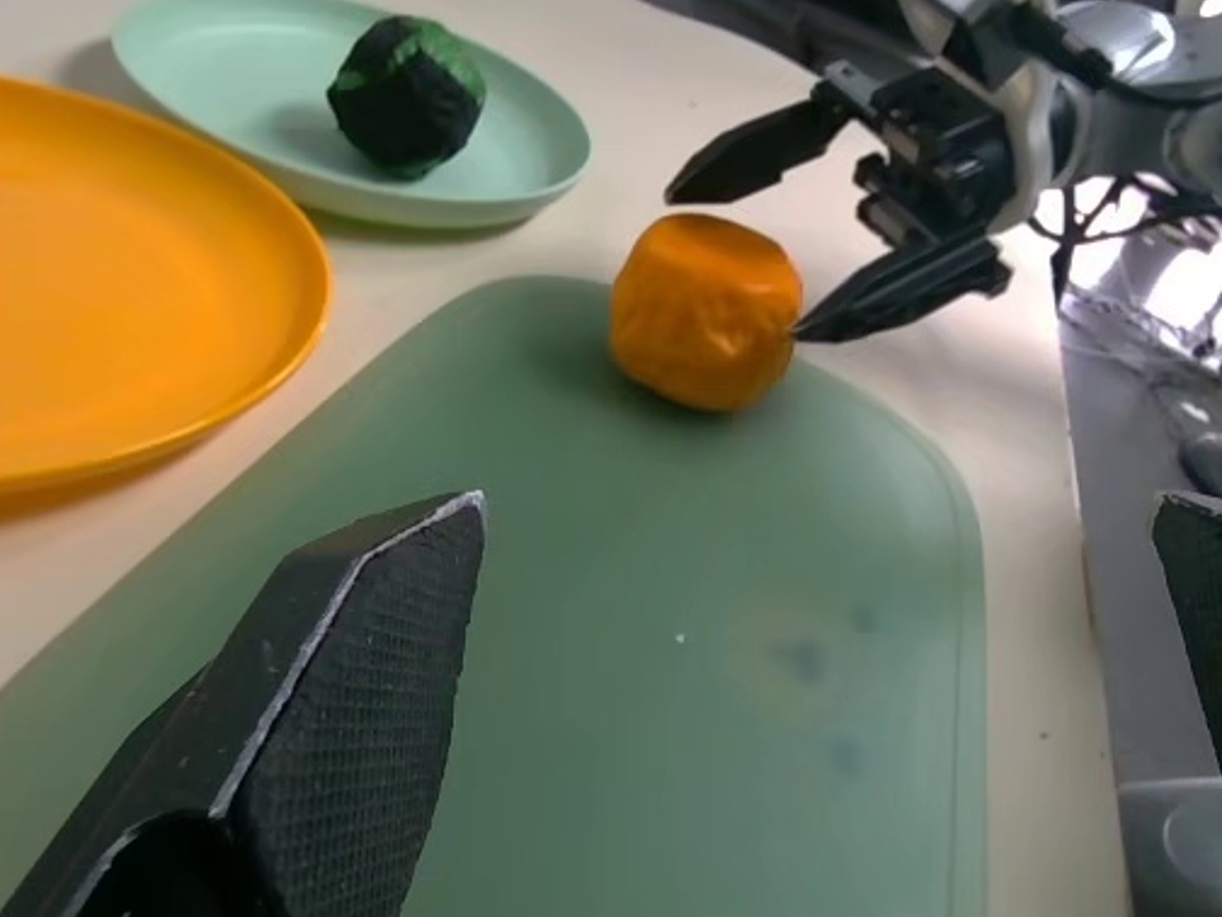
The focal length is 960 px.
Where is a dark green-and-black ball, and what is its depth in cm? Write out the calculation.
Position in the image: (406, 98)
Edge pixels: (365, 154), (455, 34)
Size in pixels = √((455 - 365)² + (154 - 34)²) = 150 px
True size ≈ 6.1 cm
Distance = focal length × true size / size in pixels = 960 × 6.1 / 150 = 39.0 cm
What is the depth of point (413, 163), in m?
0.39
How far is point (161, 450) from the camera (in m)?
0.23
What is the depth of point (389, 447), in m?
0.28
